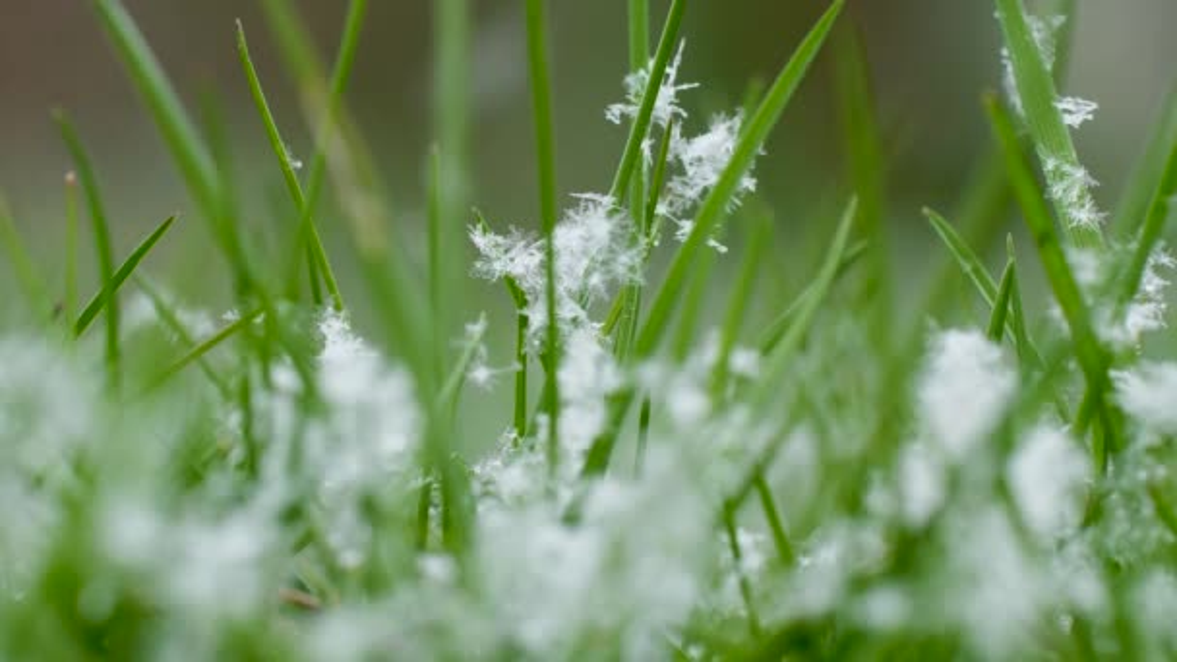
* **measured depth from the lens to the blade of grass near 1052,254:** 6.8 inches
